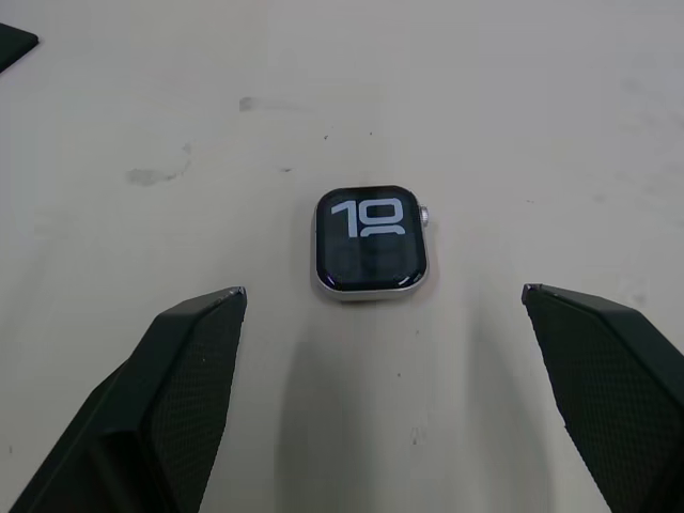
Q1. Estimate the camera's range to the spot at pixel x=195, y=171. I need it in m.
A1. Around 0.16 meters

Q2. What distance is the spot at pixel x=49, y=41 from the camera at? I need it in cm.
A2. Around 21 centimeters

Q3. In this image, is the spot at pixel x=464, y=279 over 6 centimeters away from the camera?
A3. Yes

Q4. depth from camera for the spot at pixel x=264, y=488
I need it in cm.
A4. Around 10 centimeters

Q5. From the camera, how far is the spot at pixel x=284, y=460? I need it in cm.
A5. Around 11 centimeters

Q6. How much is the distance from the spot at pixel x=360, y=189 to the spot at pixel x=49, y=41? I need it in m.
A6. Around 0.19 meters

